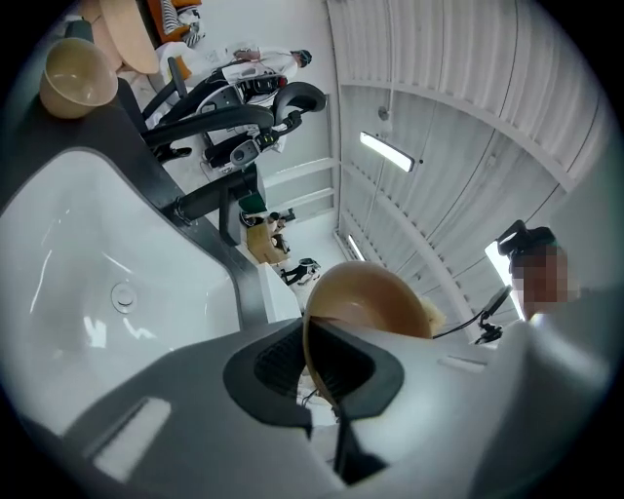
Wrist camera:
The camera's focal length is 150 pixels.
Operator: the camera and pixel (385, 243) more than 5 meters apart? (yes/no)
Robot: no
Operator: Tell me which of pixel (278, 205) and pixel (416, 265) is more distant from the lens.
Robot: pixel (278, 205)
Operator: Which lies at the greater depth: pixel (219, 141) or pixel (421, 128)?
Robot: pixel (219, 141)
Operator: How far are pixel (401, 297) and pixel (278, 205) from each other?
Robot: roughly 4.41 meters
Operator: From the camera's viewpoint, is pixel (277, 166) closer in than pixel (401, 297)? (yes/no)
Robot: no
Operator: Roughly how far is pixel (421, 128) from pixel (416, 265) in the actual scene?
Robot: roughly 2.25 meters
